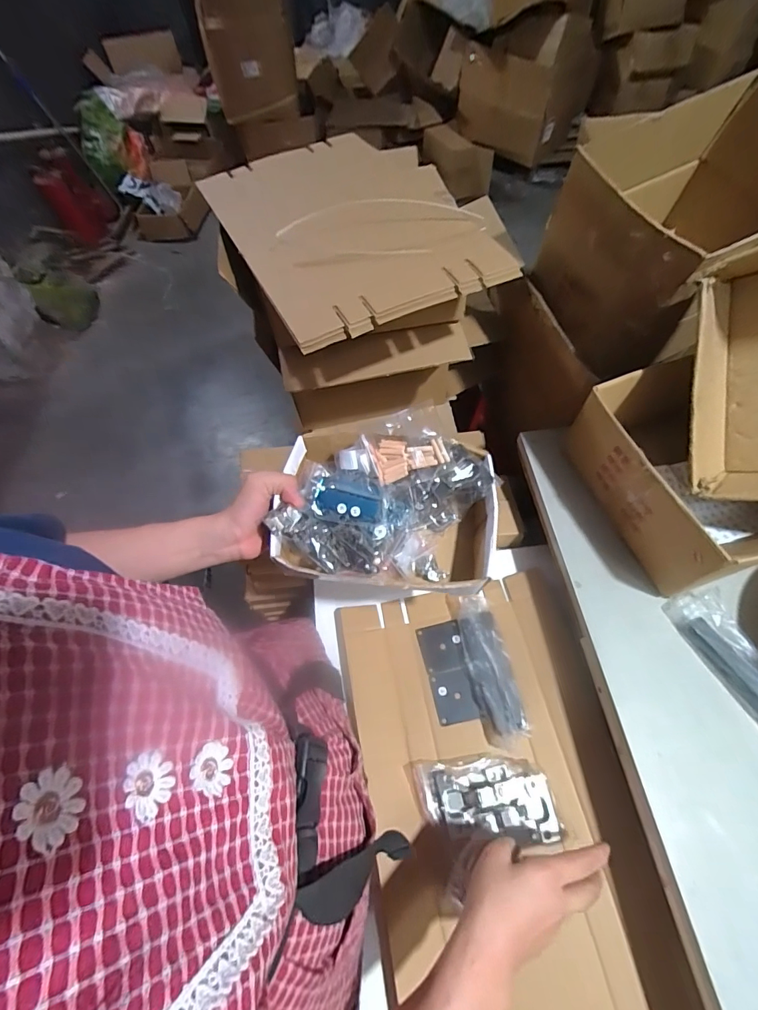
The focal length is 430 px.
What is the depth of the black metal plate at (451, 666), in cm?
57.2
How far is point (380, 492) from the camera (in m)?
0.45
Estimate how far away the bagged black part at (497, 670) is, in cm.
55.6
